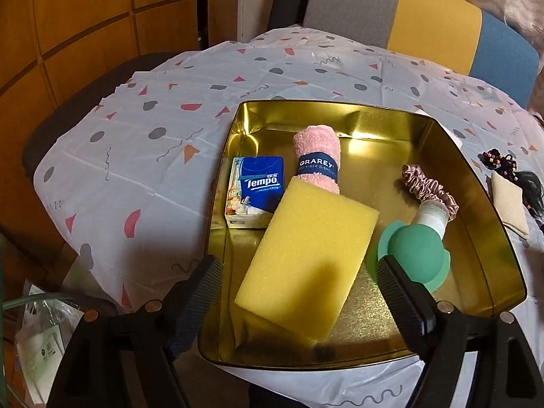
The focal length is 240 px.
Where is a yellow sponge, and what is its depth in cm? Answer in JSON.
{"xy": [308, 250], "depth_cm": 15.9}
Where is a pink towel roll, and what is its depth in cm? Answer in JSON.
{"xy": [318, 160], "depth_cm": 22.1}
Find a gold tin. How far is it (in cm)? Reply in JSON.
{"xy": [495, 242], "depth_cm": 18.5}
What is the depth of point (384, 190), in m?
0.268
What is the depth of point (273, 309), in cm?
14.4
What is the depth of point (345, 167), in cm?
28.5
